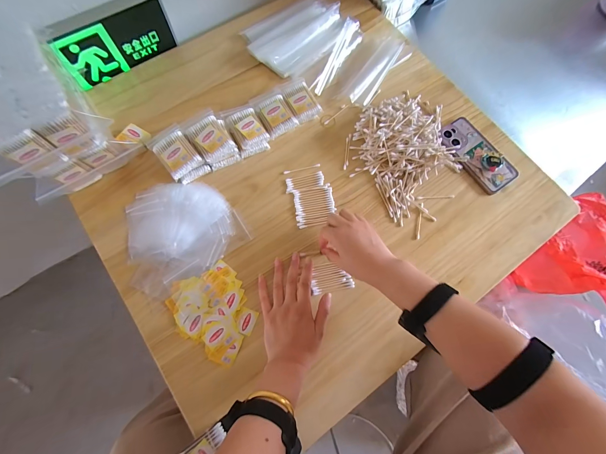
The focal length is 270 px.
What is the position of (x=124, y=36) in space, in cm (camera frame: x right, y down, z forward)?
(-34.2, -36.5, 52.7)

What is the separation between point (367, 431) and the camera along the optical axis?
0.827m

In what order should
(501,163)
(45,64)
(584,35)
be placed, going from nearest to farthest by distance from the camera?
(45,64), (501,163), (584,35)

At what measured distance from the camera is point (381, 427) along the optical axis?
2.680 feet

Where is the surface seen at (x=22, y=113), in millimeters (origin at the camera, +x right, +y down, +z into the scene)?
(-376, -152, 369)

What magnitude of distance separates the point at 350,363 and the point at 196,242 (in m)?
0.328

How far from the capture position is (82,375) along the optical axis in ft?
2.926

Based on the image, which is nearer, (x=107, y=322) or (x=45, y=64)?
(x=45, y=64)

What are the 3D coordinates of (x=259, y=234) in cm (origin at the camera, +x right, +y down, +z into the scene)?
(-7.9, 1.3, 49.3)

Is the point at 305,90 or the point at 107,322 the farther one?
the point at 107,322

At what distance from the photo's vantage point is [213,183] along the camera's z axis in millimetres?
508

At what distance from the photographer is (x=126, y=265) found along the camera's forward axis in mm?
469

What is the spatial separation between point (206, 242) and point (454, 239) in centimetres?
44.5

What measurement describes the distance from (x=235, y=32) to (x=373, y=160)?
1.356 feet

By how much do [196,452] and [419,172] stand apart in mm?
576

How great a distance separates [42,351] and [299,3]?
4.042ft

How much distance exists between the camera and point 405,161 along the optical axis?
0.517 m

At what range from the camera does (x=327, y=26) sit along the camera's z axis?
0.597 meters

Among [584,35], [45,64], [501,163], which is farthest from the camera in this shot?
[584,35]

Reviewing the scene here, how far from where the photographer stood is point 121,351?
37.50 inches

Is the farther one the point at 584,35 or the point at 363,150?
the point at 584,35

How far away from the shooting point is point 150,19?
0.530m

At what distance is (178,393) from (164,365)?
47 millimetres
